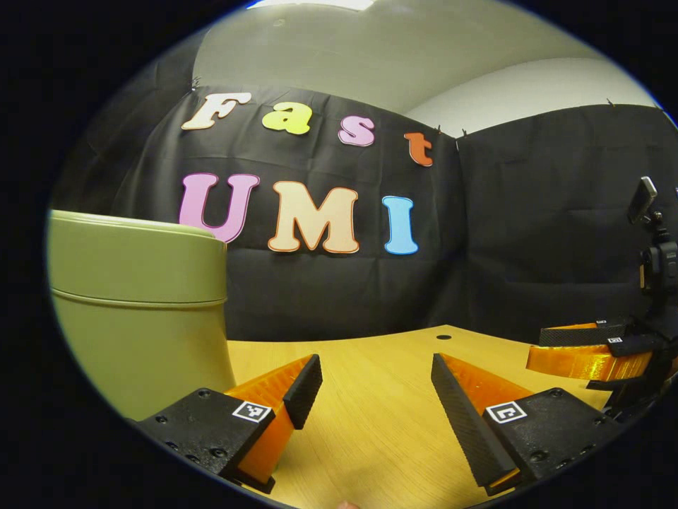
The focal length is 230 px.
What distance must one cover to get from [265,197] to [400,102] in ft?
6.51

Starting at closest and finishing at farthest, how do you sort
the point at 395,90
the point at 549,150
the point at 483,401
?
1. the point at 483,401
2. the point at 549,150
3. the point at 395,90

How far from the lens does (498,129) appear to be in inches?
32.95

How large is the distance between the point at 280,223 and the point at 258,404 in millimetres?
720

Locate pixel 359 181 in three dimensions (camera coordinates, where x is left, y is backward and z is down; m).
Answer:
(-0.073, -0.866, -0.339)

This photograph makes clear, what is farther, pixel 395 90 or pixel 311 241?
pixel 395 90

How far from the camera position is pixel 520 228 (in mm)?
736

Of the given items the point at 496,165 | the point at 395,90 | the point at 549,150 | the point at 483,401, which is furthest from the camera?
the point at 395,90

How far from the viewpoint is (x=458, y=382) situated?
8.8cm

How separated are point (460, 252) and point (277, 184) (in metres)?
0.88

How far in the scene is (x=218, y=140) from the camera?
67.8cm

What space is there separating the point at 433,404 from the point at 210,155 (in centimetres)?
105.1

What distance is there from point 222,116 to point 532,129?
4.890ft

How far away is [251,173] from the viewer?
2.393ft

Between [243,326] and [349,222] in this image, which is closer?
[243,326]

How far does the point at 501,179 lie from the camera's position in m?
0.83

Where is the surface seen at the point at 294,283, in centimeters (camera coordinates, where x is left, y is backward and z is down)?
(15.2, -74.4, 10.9)

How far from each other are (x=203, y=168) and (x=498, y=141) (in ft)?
4.67

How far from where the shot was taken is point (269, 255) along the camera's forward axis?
72.8 centimetres

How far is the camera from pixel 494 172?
866 millimetres

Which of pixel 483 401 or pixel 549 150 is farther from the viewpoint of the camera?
pixel 549 150

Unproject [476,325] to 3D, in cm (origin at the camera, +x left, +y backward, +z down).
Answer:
(-63.2, -85.5, 38.7)

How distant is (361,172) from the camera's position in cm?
87.6
